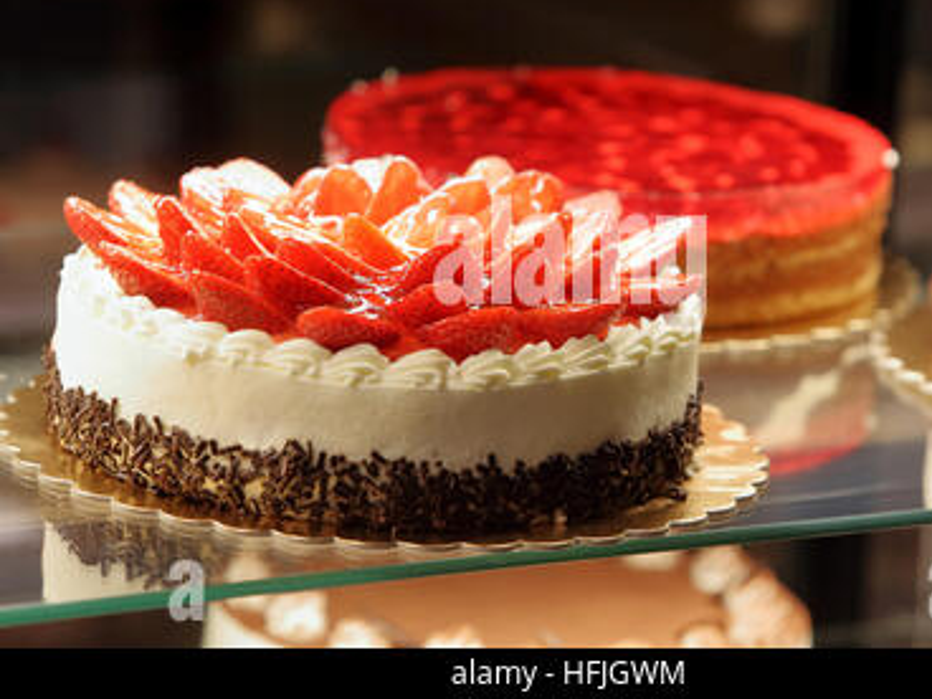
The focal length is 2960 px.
<question>What's the real length of the sliced strawberry at (348, 327), longest dimension?</question>
<answer>39 mm</answer>
<question>What's the end-to-end length of the round cake at (376, 348)?</question>
<answer>247 mm</answer>
<question>distance the sliced strawberry at (348, 327) and the round cake at (376, 348)</question>
<answer>15 mm</answer>
<question>How far does the sliced strawberry at (348, 327) lie from the point of view of this shot?</question>
<answer>1122 mm</answer>
